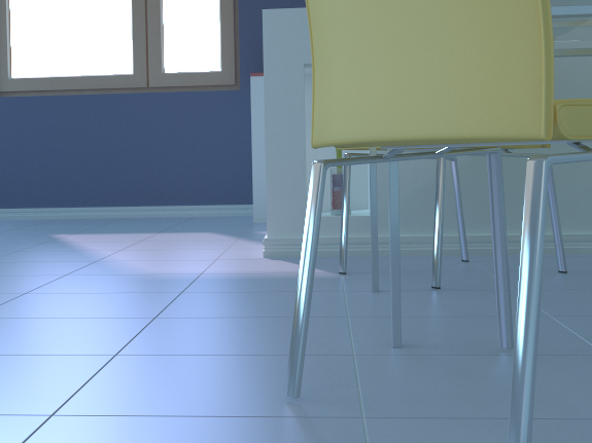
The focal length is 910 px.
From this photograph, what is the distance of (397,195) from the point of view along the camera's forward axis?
1517 mm

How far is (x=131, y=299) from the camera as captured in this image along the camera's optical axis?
2.09m

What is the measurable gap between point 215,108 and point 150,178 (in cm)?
55

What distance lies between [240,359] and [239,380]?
143 mm

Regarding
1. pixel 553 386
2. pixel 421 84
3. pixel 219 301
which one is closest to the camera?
pixel 421 84

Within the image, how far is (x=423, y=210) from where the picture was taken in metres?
2.94

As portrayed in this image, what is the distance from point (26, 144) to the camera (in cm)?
517

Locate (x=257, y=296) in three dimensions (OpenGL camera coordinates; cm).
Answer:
(-9, -17, -212)

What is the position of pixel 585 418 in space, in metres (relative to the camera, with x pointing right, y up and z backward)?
(0.34, -0.23, -1.12)

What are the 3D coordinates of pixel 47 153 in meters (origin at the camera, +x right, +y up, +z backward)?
(-1.43, 0.39, -5.17)

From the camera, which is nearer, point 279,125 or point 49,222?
point 279,125

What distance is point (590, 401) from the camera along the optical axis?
3.94 feet

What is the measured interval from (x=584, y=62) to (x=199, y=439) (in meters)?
2.23

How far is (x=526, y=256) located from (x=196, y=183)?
14.1 ft

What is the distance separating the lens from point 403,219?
294 cm

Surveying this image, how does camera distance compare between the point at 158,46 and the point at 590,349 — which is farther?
the point at 158,46

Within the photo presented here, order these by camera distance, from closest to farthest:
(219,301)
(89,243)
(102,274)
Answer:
1. (219,301)
2. (102,274)
3. (89,243)

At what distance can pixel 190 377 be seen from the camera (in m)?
1.34

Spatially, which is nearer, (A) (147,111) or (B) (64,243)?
(B) (64,243)

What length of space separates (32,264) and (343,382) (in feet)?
5.85

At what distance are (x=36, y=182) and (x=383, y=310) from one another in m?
3.71

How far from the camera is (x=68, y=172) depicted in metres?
5.18

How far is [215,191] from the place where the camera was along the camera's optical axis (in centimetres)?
516
